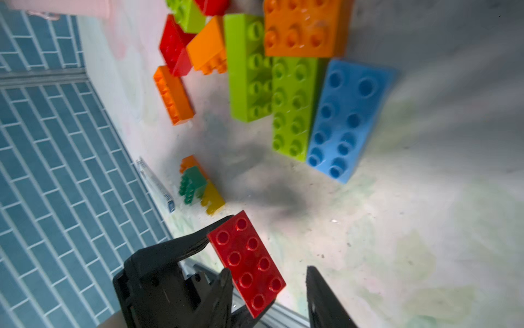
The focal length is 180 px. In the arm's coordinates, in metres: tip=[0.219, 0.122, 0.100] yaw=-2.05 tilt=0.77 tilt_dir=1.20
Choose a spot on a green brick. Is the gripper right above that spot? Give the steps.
Green brick: at (248, 63)
Going straight down, the gripper lands at: (342, 193)
Gap right in the image: about -0.072 m
Gap up in the image: about 0.085 m
Image right, in the arm's axes = (cos(yaw), sin(yaw)) = (cos(-2.05), sin(-2.05)) = (-0.461, -0.887)
Image up, in the arm's axes = (-sin(yaw), cos(yaw)) = (0.887, -0.461)
Move = gap right * image right + gap up * image up = -0.072 * (-0.461, -0.887) + 0.085 * (0.887, -0.461) = (0.109, 0.025) m
New position = tip + move = (0.219, 0.122) + (0.109, 0.025) = (0.328, 0.147) m
Distance to move = sqrt(0.109^2 + 0.025^2) = 0.112 m
Lined up (within 0.02 m)? 0.112 >= 0.02, so no
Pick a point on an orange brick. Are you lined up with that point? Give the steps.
Orange brick: at (306, 25)
Going straight down, the gripper lands at: (342, 193)
Gap right in the image: about -0.032 m
Gap up in the image: about 0.104 m
Image right, in the arm's axes = (cos(yaw), sin(yaw)) = (cos(-2.05), sin(-2.05)) = (-0.461, -0.887)
Image up, in the arm's axes = (-sin(yaw), cos(yaw)) = (0.887, -0.461)
Move = gap right * image right + gap up * image up = -0.032 * (-0.461, -0.887) + 0.104 * (0.887, -0.461) = (0.107, -0.020) m
New position = tip + move = (0.219, 0.122) + (0.107, -0.020) = (0.326, 0.102) m
Distance to move = sqrt(0.107^2 + (-0.020)^2) = 0.109 m
Lined up (within 0.02 m)? 0.109 >= 0.02, so no
